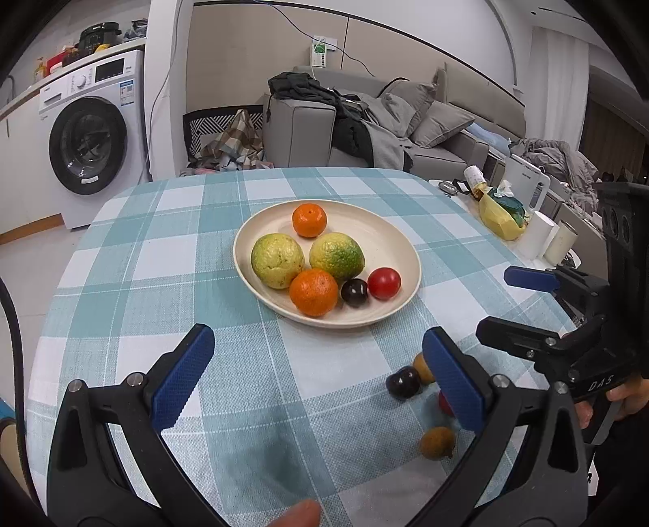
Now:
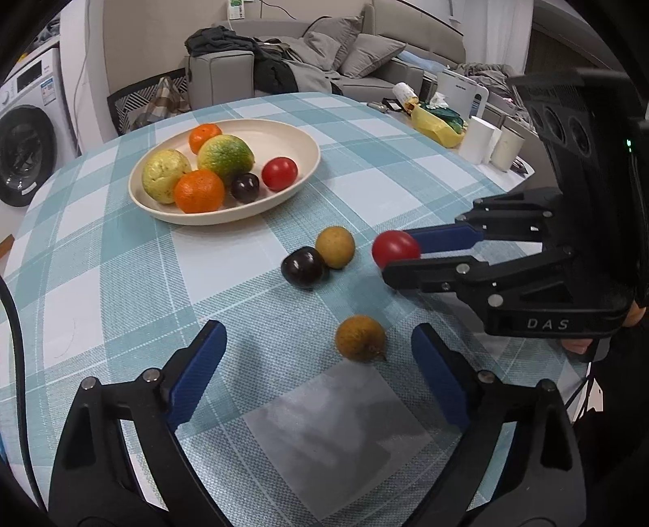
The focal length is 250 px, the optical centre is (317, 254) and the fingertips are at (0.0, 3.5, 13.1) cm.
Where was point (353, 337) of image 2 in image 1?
[437, 445]
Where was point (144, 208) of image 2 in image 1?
[250, 289]
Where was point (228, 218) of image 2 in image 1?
[341, 325]
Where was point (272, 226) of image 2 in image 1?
[375, 334]
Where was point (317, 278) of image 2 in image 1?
[414, 394]
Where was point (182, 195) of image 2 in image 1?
[302, 295]
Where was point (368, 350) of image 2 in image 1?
[444, 453]
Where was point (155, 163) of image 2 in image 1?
[273, 251]
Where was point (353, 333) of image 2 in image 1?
[439, 442]
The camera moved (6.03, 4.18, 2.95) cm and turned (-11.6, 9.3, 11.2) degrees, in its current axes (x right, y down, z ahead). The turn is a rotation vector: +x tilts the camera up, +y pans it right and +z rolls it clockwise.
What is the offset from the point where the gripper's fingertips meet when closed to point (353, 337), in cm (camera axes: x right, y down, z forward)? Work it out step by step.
Same point in image 1: (437, 445)
Lens distortion: too large to triangulate
Depth ≈ 11.9 cm
Right of the camera ≈ 1.8 cm
Down from the camera ≈ 4.2 cm
From the fingertips = (right, down, depth) − fingertips = (1.8, 4.2, 11.9) − (0.0, 3.5, 13.1) = (1.8, 0.7, -1.2) cm
Would closing now pinch that exact spot? yes
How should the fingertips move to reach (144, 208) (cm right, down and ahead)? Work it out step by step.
Same point in image 1: (250, 289)
Lens distortion: too large to triangulate
Depth ≈ 15.8 cm
Right of the camera ≈ -13.5 cm
Down from the camera ≈ -3.5 cm
From the fingertips = (right, down, depth) − fingertips = (-13.5, -3.5, 15.8) − (0.0, 3.5, 13.1) = (-13.5, -7.0, 2.7) cm
Would closing now pinch that exact spot? no
